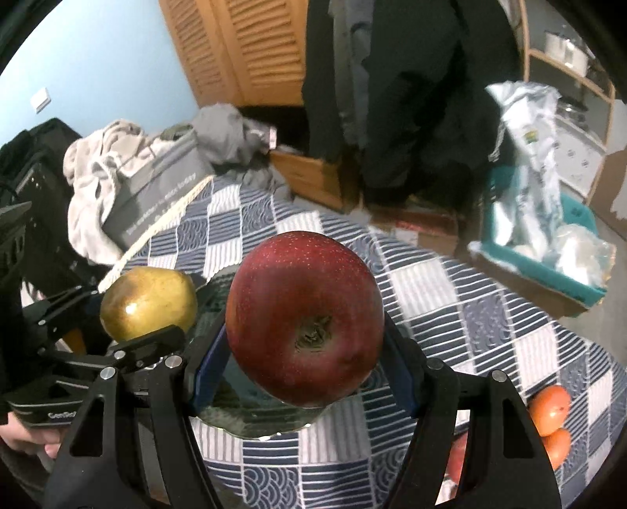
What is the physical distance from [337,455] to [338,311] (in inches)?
8.54

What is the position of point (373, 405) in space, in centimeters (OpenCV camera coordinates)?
(7.3, 15.8, 20.8)

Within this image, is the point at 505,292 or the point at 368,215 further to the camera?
the point at 368,215

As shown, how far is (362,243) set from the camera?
1.146 feet

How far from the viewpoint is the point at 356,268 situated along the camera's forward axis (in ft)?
0.272

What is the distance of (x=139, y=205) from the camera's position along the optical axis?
476 millimetres

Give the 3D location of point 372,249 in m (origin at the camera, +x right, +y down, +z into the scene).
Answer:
(0.099, -0.006, 0.335)

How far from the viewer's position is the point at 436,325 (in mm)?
245

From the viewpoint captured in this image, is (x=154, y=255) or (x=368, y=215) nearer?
(x=154, y=255)

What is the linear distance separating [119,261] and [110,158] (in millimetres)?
250

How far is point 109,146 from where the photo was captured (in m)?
0.451

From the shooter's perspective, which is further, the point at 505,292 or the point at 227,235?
the point at 227,235

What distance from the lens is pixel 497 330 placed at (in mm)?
222

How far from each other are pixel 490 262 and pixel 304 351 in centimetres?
44.2

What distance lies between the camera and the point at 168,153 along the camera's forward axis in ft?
1.571

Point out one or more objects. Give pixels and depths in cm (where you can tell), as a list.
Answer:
- teal bin [549, 251]
- dark red apple [306, 317]: 7.1 cm
- grey box [165, 192]: 51.3 cm

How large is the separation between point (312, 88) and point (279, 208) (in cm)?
32.8

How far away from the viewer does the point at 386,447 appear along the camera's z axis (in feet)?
0.584
